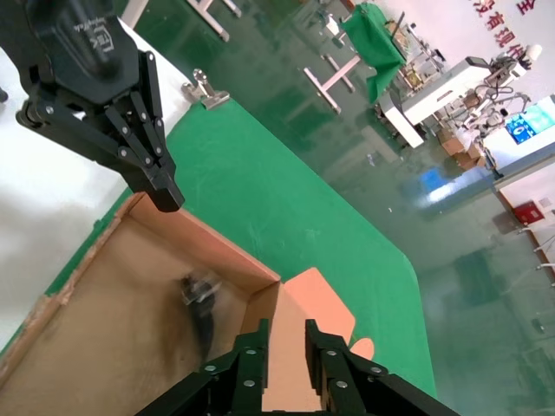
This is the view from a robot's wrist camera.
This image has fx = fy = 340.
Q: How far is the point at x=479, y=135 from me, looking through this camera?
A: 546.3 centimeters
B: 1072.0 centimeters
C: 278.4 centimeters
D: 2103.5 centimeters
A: A
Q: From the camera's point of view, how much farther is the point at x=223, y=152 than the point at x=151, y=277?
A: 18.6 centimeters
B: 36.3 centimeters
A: A
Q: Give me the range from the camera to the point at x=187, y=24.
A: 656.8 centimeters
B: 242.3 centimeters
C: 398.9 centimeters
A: B
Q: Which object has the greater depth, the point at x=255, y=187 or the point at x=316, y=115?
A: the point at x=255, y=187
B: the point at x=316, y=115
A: B
